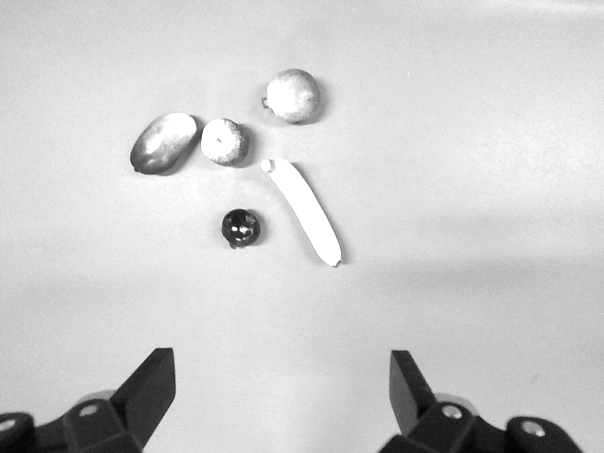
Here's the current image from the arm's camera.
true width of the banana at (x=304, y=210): 40 millimeters
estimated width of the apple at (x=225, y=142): 70 millimeters
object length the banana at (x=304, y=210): 180 millimeters
